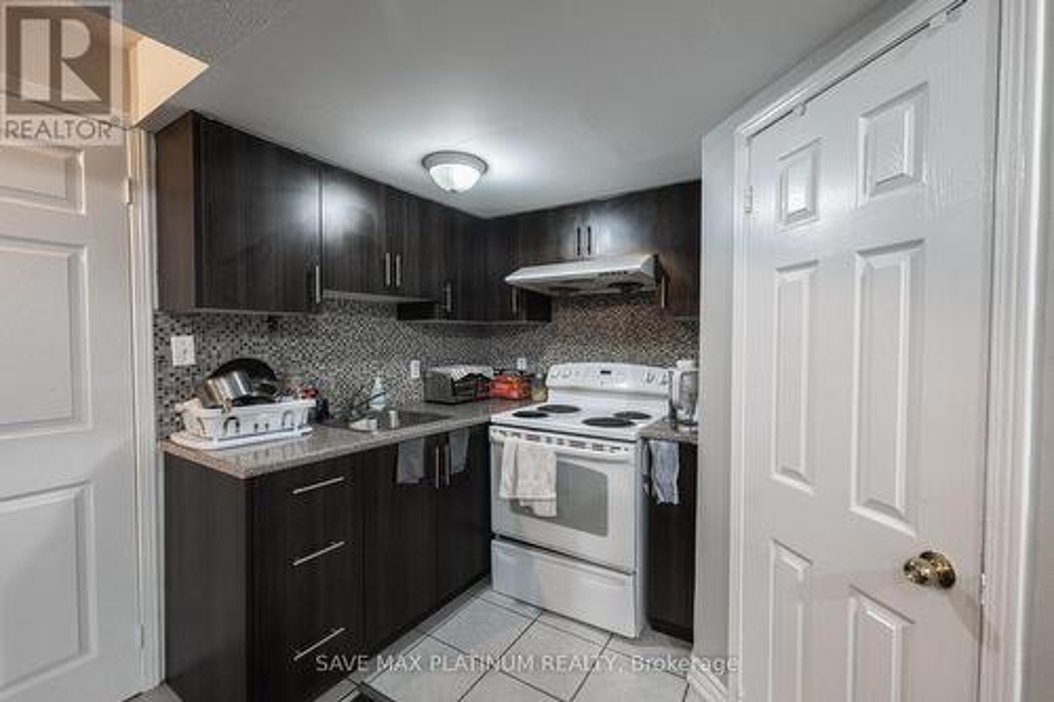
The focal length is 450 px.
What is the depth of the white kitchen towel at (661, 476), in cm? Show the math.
Endpoints: (663, 439), (665, 504)
True span ≈ 26.8 cm
Span in pixels = sqrt((665 - 663)^2 + (504 - 439)^2) = 65 px
Depth = focal length * true span / span in pixels = 450 * 26.8 / 65 = 185.5 cm
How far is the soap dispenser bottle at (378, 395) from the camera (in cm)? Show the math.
Endpoints: (381, 374), (375, 411)
True span ≈ 20.6 cm
Span in pixels = sqrt((381 - 375)^2 + (411 - 374)^2) = 37 px
Depth = focal length * true span / span in pixels = 450 * 20.6 / 37 = 250.5 cm
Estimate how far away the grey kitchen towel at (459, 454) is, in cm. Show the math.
Endpoints: (459, 430), (459, 473)
True span ≈ 21.0 cm
Span in pixels = 473 - 430 = 43 px
Depth = focal length * true span / span in pixels = 450 * 21.0 / 43 = 219.8 cm
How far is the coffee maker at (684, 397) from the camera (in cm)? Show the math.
Endpoints: (686, 359), (684, 426)
True span ≈ 31.4 cm
Span in pixels = sqrt((686 - 684)^2 + (426 - 359)^2) = 67 px
Depth = focal length * true span / span in pixels = 450 * 31.4 / 67 = 210.9 cm
